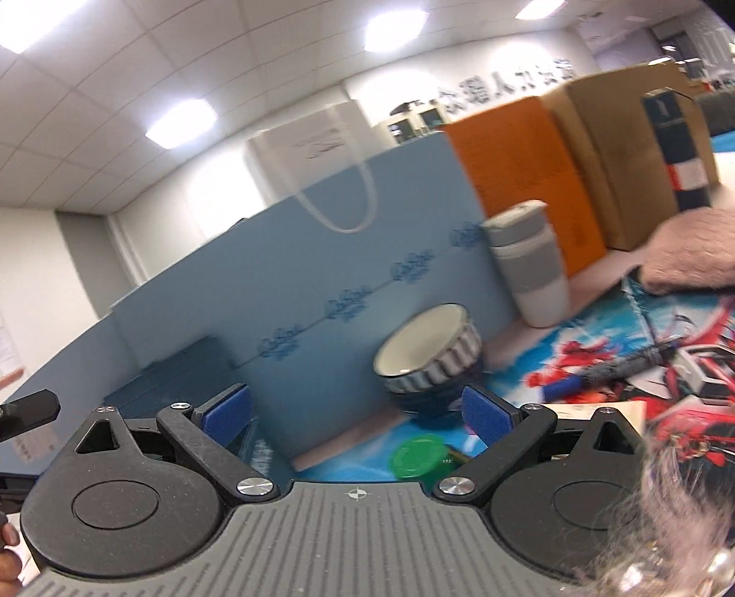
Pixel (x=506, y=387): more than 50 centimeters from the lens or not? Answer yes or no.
no
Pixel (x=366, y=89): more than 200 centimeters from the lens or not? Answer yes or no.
yes
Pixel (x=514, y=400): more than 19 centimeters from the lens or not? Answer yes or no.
yes
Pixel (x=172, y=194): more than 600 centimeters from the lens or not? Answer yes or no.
no
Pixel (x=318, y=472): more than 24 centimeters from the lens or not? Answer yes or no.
yes
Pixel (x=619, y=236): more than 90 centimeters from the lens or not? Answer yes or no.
no
